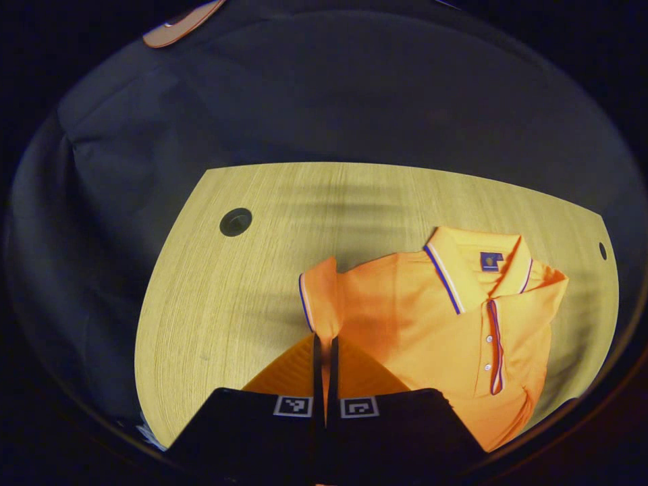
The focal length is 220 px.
**Please compare point x=206, y=287 and point x=206, y=183 and say which is nearer to the camera.**
Point x=206, y=287

**For point x=397, y=295 and point x=455, y=190, which is farther from the camera?**
Point x=455, y=190

**is point x=381, y=92 further away than 4 in from cam
Return a boolean.**
True

